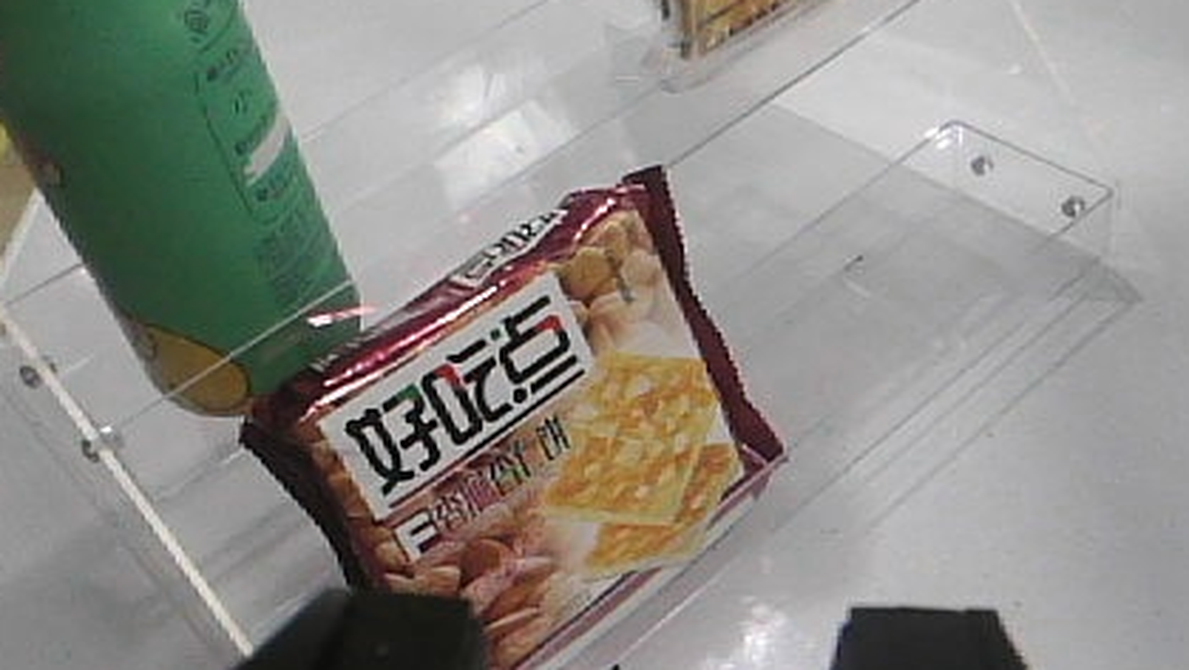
If the green bottle @ column 129, row 83 slid sideways at a constant speed, which way, right or left, would get it out of the photo later? -> Right
A curtain drawn sideways across the camera's view hides the bread packet @ column 543, row 435 sooner than the green bottle @ column 129, row 83. Was it drawn from the right or left? -> Right
